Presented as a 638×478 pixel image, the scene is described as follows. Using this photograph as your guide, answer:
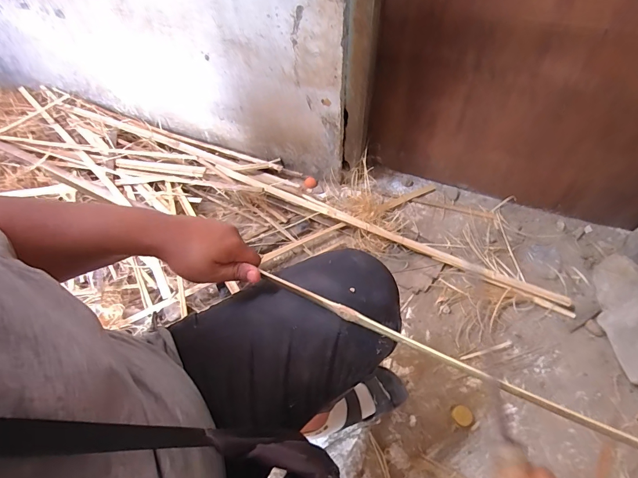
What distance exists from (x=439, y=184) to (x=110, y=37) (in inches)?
43.79

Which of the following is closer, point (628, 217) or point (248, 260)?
point (248, 260)

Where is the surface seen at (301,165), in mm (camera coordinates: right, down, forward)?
(-56, -236, 1125)

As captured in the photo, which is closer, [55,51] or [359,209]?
[359,209]

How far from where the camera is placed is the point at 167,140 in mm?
1188

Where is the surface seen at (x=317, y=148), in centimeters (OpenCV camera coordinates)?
(-0.5, -27.2, 105.3)

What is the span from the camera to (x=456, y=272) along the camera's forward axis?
928 millimetres

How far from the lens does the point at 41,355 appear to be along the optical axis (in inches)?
9.02

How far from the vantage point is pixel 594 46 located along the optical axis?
726mm

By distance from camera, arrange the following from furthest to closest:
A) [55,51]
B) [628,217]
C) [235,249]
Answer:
[55,51]
[628,217]
[235,249]

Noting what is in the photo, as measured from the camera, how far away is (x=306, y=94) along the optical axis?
0.95 metres

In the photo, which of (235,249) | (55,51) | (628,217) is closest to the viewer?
(235,249)

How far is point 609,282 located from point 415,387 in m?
0.56

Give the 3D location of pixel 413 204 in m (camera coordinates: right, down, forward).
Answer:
(0.290, -0.106, 1.075)

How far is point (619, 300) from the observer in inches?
32.77

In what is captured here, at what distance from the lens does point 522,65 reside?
789mm

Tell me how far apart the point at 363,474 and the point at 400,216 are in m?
0.66

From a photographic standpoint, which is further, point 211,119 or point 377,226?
point 211,119

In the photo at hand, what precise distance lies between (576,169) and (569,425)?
24.99 inches

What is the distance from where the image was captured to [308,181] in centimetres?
114.8

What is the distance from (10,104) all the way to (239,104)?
97.1 cm

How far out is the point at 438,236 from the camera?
3.320 ft

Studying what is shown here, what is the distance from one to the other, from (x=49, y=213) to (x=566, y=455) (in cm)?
96.2
